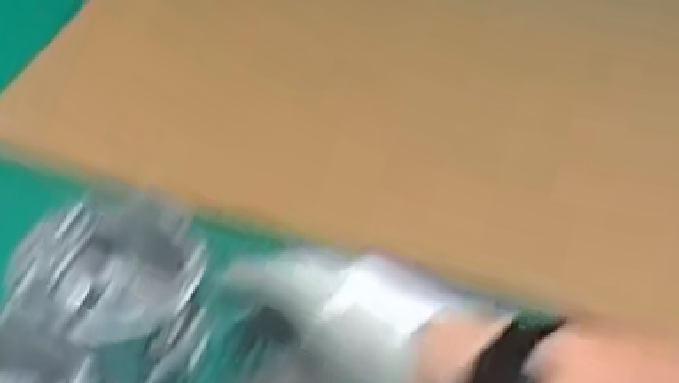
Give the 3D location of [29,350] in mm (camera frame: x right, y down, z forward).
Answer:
(-165, 85, 668)

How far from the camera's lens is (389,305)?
2.026 feet

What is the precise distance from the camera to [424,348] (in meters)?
0.579

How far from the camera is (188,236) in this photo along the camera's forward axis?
2.421 ft

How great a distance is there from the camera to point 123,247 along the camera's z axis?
76.5cm

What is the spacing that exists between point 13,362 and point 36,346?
1.7 cm

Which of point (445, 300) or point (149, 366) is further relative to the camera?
point (149, 366)

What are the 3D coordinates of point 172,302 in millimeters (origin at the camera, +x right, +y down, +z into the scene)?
(-90, 60, 680)

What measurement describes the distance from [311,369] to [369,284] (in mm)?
97

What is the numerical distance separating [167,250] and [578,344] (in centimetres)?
28.8

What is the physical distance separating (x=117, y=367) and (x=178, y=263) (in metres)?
0.070

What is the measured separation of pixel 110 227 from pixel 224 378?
120 millimetres

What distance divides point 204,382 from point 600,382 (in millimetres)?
275

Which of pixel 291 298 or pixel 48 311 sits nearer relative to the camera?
pixel 291 298

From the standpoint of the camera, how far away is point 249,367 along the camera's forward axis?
70.9cm

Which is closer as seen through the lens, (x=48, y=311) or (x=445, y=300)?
(x=445, y=300)

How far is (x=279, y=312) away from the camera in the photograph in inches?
25.54

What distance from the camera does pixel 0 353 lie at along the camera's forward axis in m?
0.670

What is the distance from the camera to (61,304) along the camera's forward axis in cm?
72.4

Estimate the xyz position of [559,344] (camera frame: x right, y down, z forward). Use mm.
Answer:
(90, 63, 532)

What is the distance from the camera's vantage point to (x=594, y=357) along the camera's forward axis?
535 millimetres
